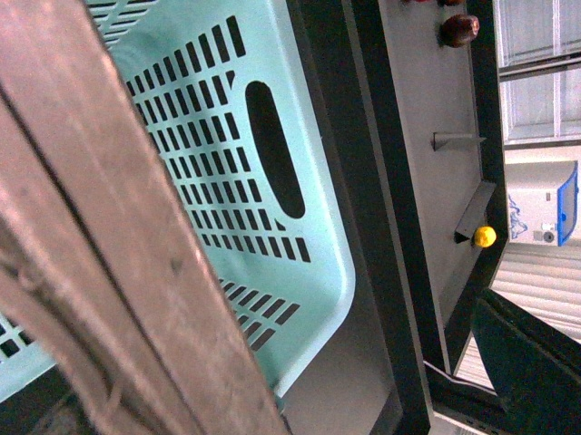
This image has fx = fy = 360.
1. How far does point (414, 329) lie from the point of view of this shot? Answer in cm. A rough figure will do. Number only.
74
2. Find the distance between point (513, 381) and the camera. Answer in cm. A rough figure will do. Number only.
8
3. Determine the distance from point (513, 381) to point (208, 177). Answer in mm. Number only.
290
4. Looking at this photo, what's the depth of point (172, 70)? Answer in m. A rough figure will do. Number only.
0.29
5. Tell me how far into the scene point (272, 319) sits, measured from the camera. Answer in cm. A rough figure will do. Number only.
31
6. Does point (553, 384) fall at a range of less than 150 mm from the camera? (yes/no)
yes
